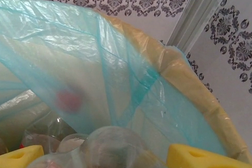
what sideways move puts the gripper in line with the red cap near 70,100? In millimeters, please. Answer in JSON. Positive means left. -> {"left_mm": 33}
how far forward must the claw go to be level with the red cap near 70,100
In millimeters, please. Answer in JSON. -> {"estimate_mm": 107}
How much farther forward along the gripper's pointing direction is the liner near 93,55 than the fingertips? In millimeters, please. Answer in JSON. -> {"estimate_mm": 103}
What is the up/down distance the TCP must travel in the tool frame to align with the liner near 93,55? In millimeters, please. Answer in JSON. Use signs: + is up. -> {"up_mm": 12}
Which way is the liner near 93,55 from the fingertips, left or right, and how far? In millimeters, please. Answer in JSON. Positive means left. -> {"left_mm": 9}
